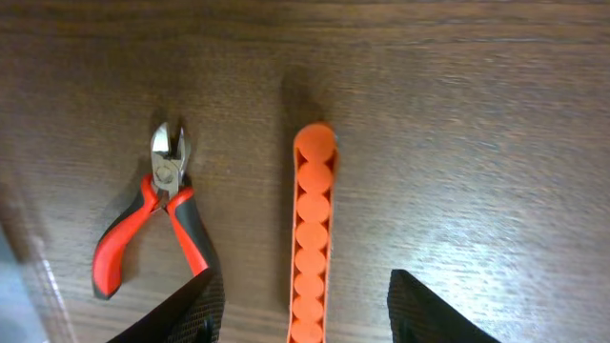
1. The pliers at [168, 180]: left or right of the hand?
left
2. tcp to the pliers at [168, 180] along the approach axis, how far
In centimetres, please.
5.2 cm
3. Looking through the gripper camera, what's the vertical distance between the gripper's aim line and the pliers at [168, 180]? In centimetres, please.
up 0.9 cm
